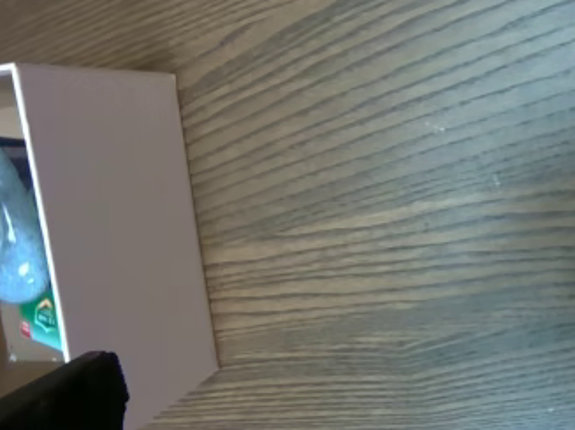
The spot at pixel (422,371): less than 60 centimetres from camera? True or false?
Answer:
True.
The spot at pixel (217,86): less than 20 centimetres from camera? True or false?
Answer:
False.
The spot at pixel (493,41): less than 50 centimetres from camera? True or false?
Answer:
True.
